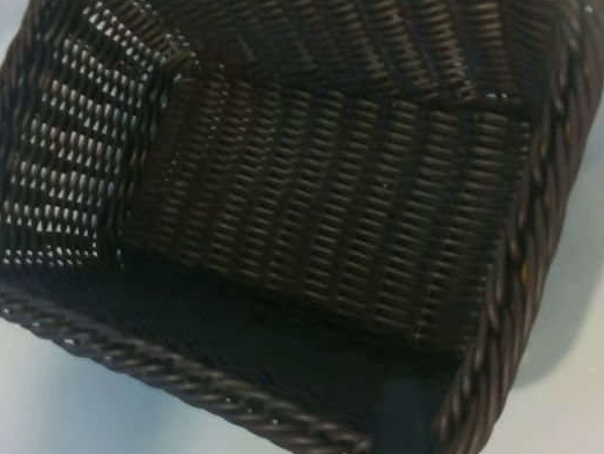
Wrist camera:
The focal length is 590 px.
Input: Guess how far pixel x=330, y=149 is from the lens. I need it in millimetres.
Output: 329
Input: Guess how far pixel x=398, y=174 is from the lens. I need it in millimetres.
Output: 310
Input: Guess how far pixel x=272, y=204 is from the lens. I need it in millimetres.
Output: 334
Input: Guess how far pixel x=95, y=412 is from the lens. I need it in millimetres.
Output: 380
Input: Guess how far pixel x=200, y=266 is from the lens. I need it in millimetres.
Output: 340
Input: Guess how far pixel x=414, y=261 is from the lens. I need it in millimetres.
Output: 296
